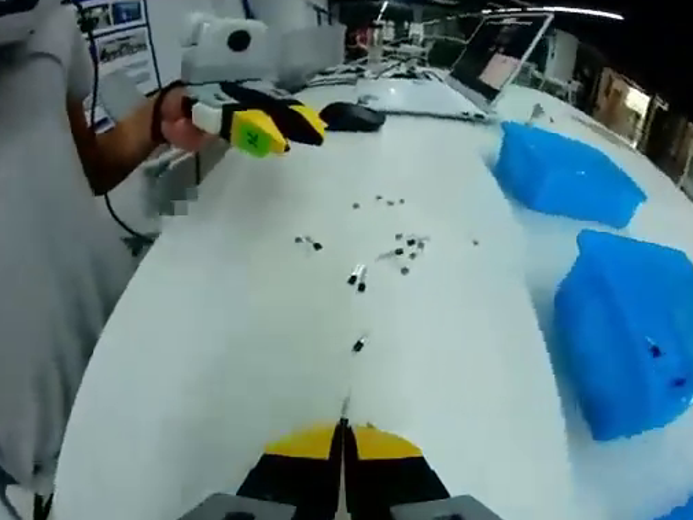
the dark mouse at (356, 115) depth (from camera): 366 millimeters
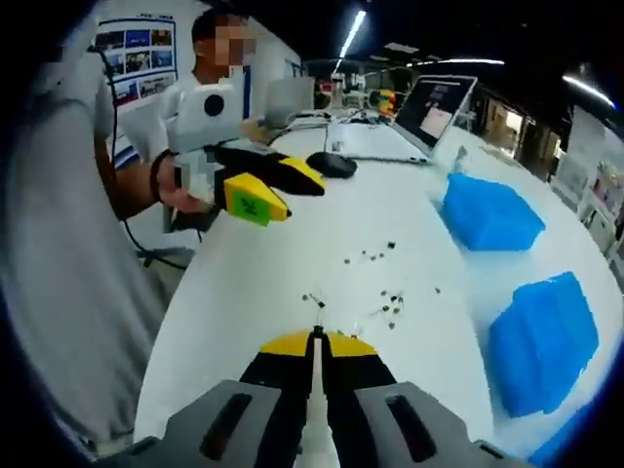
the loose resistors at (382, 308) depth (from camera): 167 millimeters
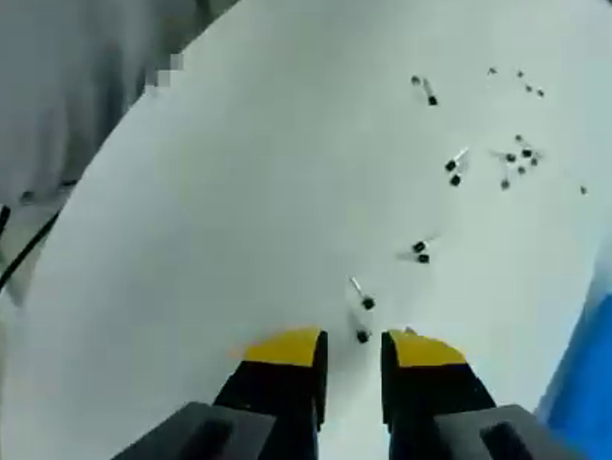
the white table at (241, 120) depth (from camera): 165 millimeters
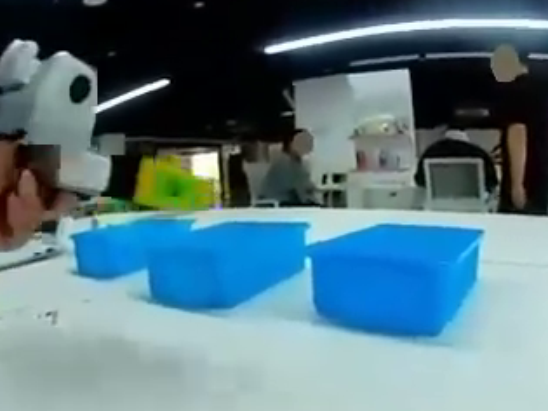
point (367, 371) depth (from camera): 191 millimeters
